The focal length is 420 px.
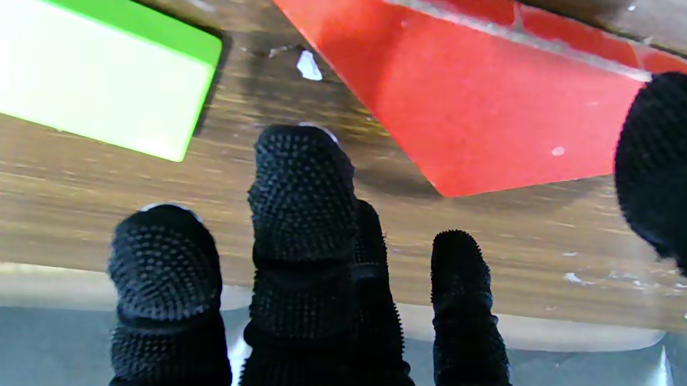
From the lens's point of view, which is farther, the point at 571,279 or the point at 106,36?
the point at 571,279

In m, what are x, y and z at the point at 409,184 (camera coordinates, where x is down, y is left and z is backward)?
(-0.003, -0.023, -0.148)

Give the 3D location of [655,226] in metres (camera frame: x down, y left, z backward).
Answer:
(0.005, -0.046, -0.062)

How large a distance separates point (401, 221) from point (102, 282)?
0.276 meters

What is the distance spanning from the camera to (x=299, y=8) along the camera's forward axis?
78 millimetres

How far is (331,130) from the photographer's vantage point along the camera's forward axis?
0.403 ft

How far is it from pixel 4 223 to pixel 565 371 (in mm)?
448

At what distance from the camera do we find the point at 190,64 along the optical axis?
0.090 m

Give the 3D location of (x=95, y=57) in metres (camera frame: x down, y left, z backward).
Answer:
(-0.029, 0.053, -0.090)

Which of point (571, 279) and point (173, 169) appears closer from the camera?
point (173, 169)

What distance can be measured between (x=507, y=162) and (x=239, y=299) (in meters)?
0.276

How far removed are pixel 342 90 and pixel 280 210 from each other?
4.4 centimetres

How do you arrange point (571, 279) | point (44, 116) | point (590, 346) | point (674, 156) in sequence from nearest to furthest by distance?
point (674, 156) < point (44, 116) < point (571, 279) < point (590, 346)

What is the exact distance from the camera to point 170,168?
0.499 ft

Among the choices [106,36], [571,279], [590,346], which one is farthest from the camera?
[590,346]

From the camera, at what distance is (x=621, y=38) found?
84 mm

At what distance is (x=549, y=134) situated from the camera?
0.102 meters

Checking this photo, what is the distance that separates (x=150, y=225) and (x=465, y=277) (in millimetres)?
87

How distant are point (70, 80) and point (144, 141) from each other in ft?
0.080

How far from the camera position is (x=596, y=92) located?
0.087 m

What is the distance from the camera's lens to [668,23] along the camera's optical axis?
80mm

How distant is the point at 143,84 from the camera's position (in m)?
0.097

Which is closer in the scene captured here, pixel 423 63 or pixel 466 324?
pixel 423 63
